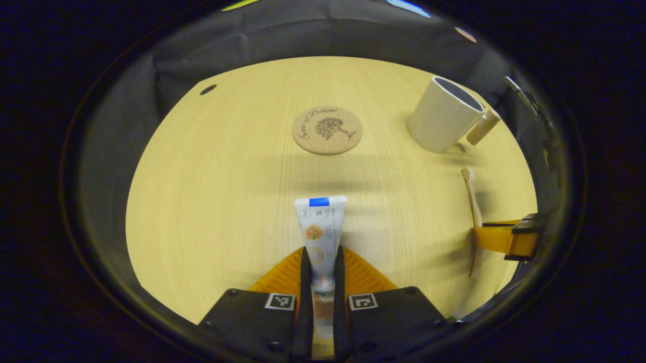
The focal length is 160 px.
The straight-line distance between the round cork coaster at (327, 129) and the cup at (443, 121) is 6 in.
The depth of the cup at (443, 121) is 6 in.
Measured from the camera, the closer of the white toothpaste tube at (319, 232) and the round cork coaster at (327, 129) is the white toothpaste tube.
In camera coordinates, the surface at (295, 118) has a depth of 9 in.
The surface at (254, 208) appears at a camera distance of 7 in.
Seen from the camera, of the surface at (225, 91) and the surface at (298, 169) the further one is the surface at (225, 91).
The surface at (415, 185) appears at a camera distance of 7 in.
